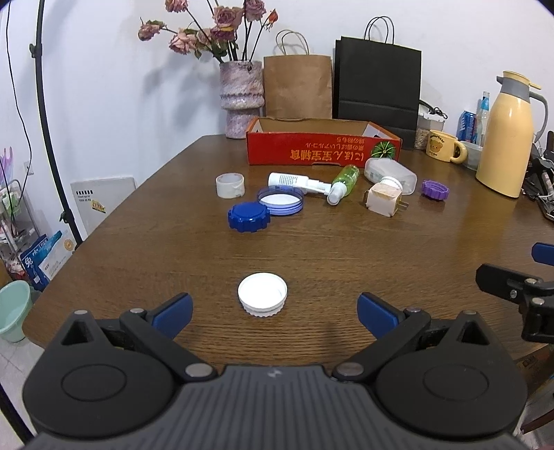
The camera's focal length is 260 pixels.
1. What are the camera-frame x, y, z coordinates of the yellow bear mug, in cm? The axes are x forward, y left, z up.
(61.0, -48.3, 25.3)
